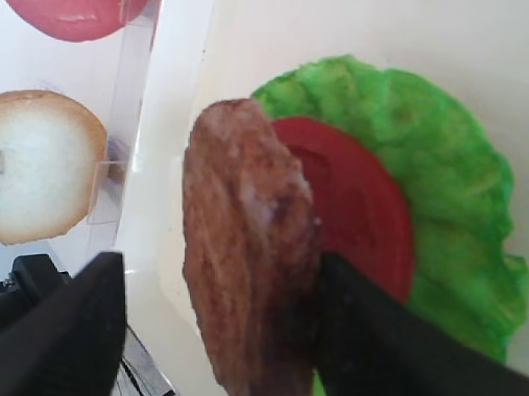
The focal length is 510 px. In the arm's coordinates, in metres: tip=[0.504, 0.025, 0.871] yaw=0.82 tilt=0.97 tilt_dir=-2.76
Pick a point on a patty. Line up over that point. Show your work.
Patty: pixel (247, 260)
Spot straight below the gripper: (226, 283)
Error right in the image ≈ 0.011 m
Error up in the image ≈ 0.007 m
Image right, in the arm's axes = (cos(yaw), sin(yaw)) = (cos(0.82), sin(0.82)) = (0.682, 0.731)
Image up, in the arm's axes = (-sin(yaw), cos(yaw)) = (-0.731, 0.682)
Move = error right × image right + error up × image up = 0.011 × (0.682, 0.731) + 0.007 × (-0.731, 0.682) = (0.002, 0.013) m
Goal = tip + move = (0.504, 0.025) + (0.002, 0.013) = (0.506, 0.038) m
Length of the move = √(0.002² + 0.013²) = 0.013 m
Lined up already (within 0.02 m)? 0.013 < 0.02, so yes
